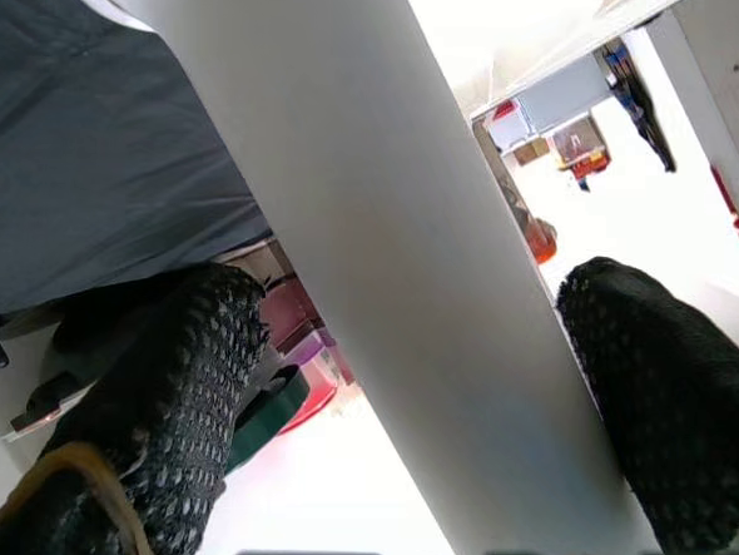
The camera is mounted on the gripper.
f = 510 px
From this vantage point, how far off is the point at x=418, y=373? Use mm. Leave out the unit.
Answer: 82
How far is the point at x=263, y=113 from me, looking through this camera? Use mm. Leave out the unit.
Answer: 82
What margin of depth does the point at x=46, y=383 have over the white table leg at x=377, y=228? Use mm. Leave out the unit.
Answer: 711
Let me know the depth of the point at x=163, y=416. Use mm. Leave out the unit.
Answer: 61
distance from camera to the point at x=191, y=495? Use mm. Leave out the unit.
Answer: 68
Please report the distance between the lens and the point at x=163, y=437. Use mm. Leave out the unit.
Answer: 61
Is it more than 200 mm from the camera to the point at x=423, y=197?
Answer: Nope
